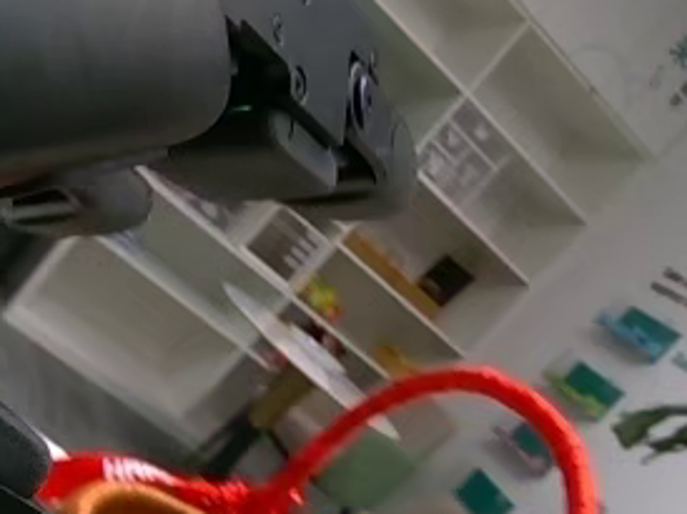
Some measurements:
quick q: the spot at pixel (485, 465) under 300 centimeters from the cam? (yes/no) no
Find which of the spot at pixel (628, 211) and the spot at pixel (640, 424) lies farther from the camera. the spot at pixel (628, 211)
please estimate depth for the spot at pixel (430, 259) 434 centimeters
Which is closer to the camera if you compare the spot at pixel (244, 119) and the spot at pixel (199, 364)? the spot at pixel (244, 119)
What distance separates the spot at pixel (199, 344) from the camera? 380 centimeters
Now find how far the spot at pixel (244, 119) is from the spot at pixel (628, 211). 402 centimeters
